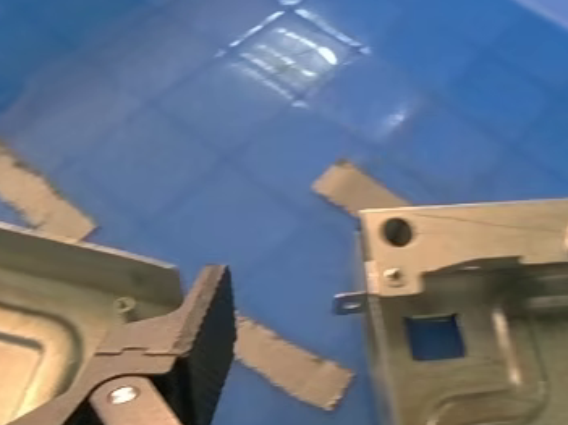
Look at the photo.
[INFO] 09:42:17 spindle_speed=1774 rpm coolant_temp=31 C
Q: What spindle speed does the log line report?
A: The log line reports a spindle speed of 1774 rpm.
Q: How much farther into the scene does pixel (259, 181) lie than pixel (484, 267)? A rough figure will do.
A: 0.05 meters.
Q: Along the viewing direction, how far away is the metal plate near (563, 399)? A rough figure will do.
A: 0.18 meters.
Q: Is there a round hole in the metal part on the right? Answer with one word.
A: Yes
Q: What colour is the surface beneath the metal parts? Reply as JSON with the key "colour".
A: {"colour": "blue"}
Q: What distance is pixel (334, 345) from the camera at? A rough figure will do.
A: 0.21 meters.
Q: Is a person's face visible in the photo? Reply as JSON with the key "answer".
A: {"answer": "no"}
